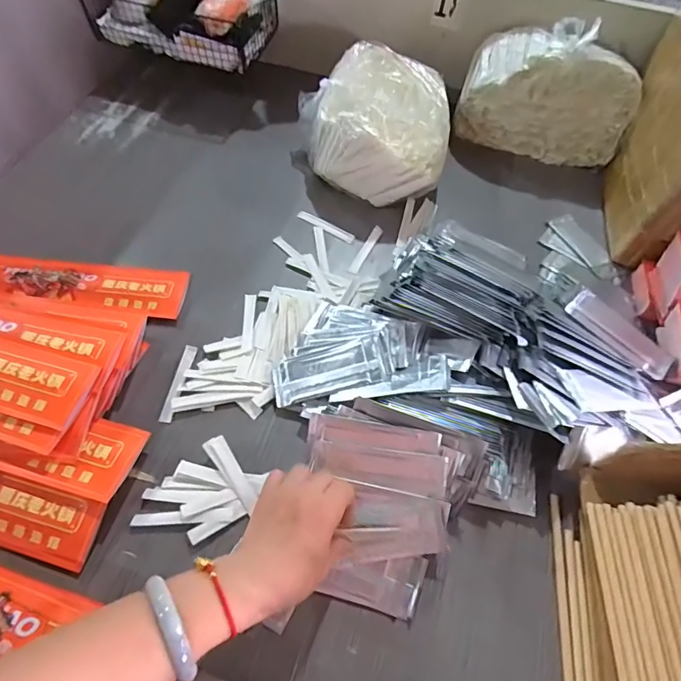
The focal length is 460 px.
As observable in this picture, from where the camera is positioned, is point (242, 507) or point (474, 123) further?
point (474, 123)

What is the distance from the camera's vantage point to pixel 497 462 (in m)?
0.46

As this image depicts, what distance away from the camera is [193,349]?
1.771 ft

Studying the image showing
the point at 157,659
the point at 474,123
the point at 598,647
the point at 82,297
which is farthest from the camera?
the point at 474,123

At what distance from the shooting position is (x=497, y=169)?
0.77m

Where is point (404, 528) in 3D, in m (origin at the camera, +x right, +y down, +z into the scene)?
(0.058, 0.171, 0.432)

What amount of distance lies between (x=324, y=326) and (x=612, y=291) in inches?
15.85

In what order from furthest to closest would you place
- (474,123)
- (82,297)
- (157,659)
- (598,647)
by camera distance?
(474,123), (82,297), (598,647), (157,659)

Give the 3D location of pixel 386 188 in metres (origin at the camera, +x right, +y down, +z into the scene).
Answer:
(0.062, -0.208, 0.626)

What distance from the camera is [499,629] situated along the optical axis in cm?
42.2

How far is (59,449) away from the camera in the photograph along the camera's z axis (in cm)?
43.6

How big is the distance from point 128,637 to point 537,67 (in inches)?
31.58

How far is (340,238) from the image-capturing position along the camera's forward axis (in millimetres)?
642

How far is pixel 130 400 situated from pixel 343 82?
1.669ft

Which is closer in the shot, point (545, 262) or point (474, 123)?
point (545, 262)

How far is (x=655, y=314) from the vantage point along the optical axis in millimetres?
591

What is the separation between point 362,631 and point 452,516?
0.13 metres

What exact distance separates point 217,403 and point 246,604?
0.733 ft

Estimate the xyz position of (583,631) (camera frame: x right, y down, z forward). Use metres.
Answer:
(0.212, 0.253, 0.417)

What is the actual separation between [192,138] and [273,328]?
385 mm

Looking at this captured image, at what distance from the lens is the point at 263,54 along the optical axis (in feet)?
2.49

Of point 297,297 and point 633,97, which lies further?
point 633,97

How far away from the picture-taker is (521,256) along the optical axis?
642mm
